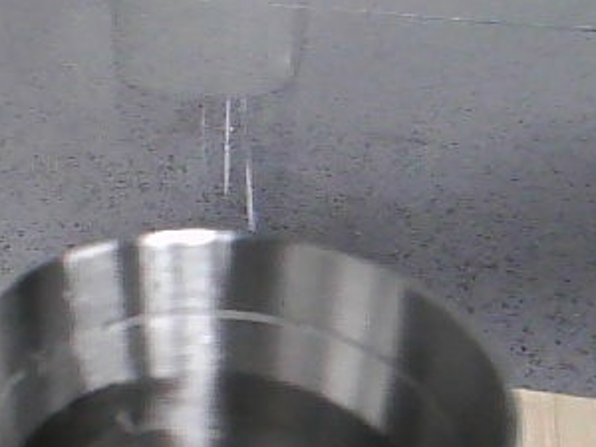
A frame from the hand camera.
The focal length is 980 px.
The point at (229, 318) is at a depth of 12.0 cm.
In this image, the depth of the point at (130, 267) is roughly 11.6 cm.
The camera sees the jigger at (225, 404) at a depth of 12.1 cm.
